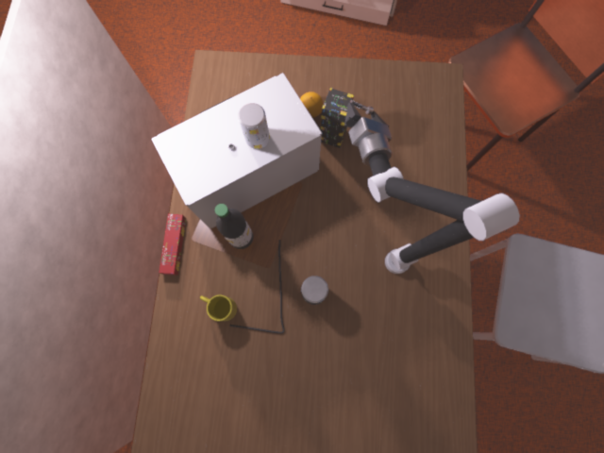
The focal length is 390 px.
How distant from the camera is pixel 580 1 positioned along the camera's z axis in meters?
1.489

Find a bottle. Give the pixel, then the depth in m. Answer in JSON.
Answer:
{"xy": [233, 226], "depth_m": 1.017}

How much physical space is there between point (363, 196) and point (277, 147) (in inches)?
14.31

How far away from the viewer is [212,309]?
45.45 inches

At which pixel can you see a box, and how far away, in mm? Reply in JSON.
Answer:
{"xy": [173, 244], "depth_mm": 1188}

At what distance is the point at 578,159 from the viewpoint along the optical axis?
2.098 metres

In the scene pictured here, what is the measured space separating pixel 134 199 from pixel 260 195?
72.8cm

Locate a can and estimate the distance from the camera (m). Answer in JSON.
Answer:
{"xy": [314, 290], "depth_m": 1.079}

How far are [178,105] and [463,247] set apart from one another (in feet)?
5.650

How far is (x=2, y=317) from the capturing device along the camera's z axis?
3.203ft

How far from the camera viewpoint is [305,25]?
232.9 centimetres

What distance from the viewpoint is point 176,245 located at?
1.187 metres

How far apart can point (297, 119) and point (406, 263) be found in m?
0.495

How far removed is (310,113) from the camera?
1.280 meters

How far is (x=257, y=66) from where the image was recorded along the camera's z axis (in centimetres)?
138.4

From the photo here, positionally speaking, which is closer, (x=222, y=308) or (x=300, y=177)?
(x=222, y=308)

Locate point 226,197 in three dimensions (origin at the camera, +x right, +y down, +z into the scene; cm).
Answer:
(-20.8, -8.0, 108.6)

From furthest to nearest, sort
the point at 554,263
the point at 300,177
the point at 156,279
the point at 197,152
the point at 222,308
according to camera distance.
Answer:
the point at 156,279, the point at 554,263, the point at 300,177, the point at 222,308, the point at 197,152

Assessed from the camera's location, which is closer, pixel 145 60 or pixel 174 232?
pixel 174 232

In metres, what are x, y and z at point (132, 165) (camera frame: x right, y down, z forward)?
(-0.698, -0.251, 1.615)
